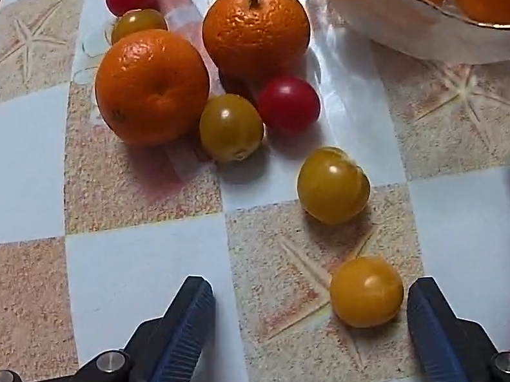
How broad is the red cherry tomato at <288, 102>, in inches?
Probably around 0.7 inches.

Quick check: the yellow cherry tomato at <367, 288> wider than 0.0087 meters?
Yes.

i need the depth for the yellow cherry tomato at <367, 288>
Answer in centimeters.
Roughly 10.6 centimeters from the viewpoint.

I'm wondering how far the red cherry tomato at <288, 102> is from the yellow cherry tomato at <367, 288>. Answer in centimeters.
Estimated: 6.1 centimeters.

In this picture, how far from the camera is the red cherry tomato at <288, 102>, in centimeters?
Maybe 12.2 centimeters.

